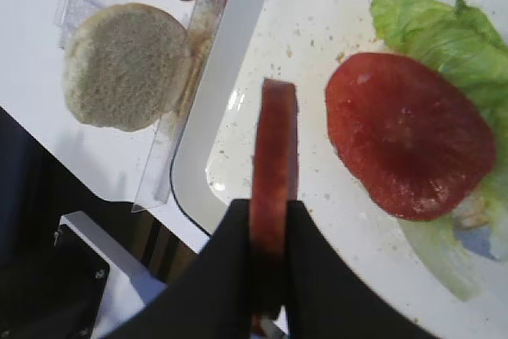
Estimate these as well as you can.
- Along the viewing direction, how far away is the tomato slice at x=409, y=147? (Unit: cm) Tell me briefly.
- The tomato slice at x=409, y=147 lies at roughly 18.6 cm from the camera.
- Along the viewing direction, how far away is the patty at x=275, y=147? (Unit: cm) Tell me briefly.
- The patty at x=275, y=147 lies at roughly 10.0 cm from the camera.
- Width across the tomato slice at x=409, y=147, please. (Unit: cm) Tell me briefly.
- The true width of the tomato slice at x=409, y=147 is 7.9 cm.
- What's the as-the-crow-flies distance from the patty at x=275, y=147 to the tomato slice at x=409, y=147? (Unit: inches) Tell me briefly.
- The distance of the patty at x=275, y=147 from the tomato slice at x=409, y=147 is about 4.1 in.
